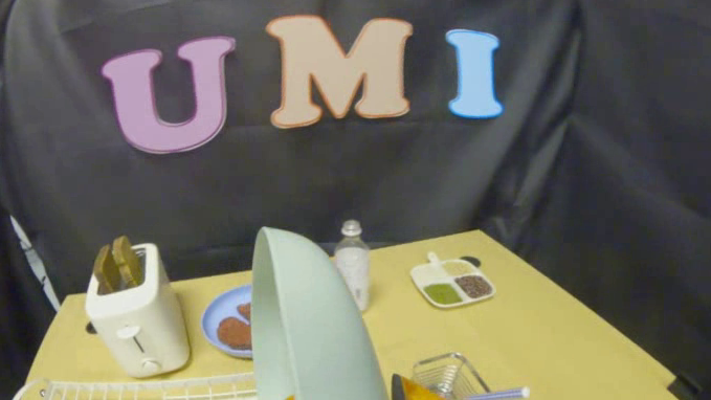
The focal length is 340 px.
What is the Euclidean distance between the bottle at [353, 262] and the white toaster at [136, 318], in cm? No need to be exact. 36cm
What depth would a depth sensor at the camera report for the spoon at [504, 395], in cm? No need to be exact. 27cm
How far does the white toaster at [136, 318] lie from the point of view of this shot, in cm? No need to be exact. 38cm
